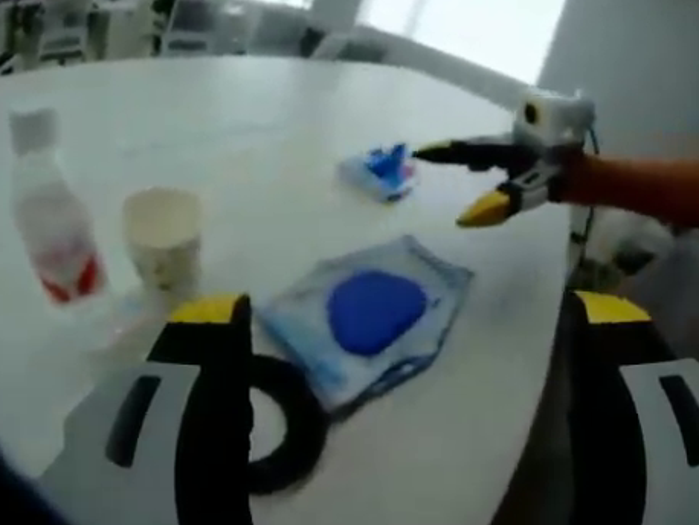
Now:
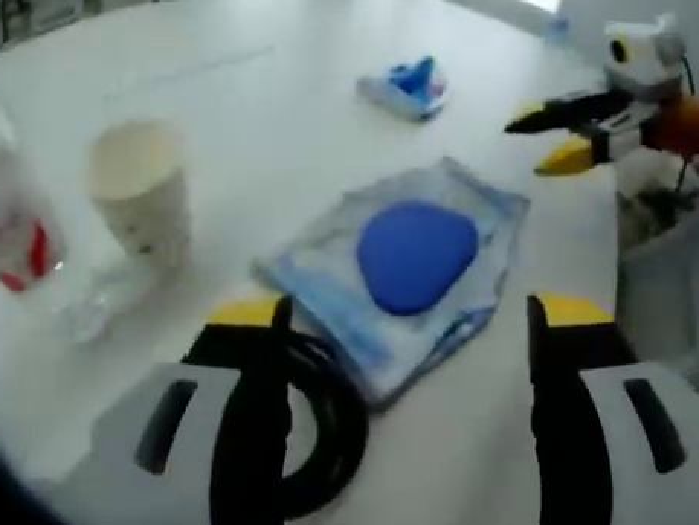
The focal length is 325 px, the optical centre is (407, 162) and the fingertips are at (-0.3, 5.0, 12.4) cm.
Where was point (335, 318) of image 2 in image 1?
[308, 352]
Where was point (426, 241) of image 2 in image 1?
[382, 302]
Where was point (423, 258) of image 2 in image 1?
[378, 314]
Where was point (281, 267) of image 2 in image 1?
[269, 313]
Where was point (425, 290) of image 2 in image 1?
[377, 337]
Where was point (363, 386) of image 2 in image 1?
[325, 401]
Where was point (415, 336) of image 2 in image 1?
[367, 370]
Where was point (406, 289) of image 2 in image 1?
[363, 335]
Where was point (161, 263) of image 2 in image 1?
[175, 299]
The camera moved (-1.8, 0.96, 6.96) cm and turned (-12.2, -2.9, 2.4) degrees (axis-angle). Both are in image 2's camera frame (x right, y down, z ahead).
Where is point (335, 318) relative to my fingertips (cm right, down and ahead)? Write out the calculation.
Match in image 1: (308, 352)
Lens distortion: too large to triangulate
Depth ≈ 15.8 cm
Right of the camera ≈ -3.9 cm
Down from the camera ≈ 8.4 cm
Offset = (right, down, depth) - fingertips = (-3.9, 8.4, 15.8) - (-0.3, 5.0, 12.4) = (-3.6, 3.4, 3.4) cm
Between the fingers? no
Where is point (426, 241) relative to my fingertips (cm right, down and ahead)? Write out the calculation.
Match in image 1: (382, 302)
Lens distortion: too large to triangulate
Depth ≈ 23.2 cm
Right of the camera ≈ 1.4 cm
Down from the camera ≈ 5.8 cm
Offset = (right, down, depth) - fingertips = (1.4, 5.8, 23.2) - (-0.3, 5.0, 12.4) = (1.7, 0.8, 10.8) cm
Between the fingers? no
